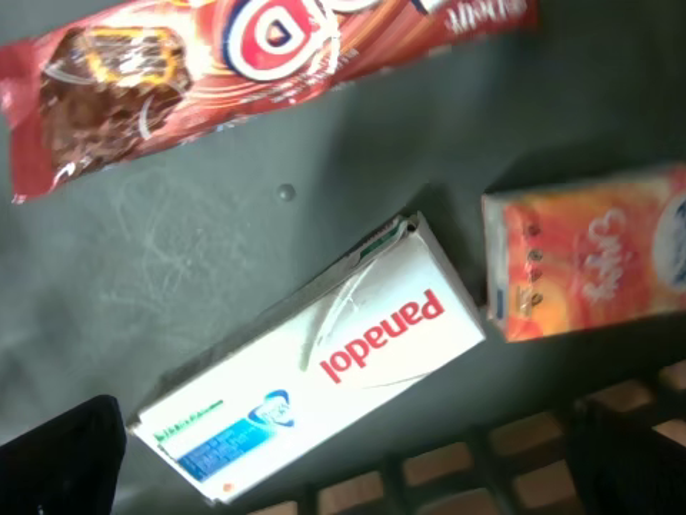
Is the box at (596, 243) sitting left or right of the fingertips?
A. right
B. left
A
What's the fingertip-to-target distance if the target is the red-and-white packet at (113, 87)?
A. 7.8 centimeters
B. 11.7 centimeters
B
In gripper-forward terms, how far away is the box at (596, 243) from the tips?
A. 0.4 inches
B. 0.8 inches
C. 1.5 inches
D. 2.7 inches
D
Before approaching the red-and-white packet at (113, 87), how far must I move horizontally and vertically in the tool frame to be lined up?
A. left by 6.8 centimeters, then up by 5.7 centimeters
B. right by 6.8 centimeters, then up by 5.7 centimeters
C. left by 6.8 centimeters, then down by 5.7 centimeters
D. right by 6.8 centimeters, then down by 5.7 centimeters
A
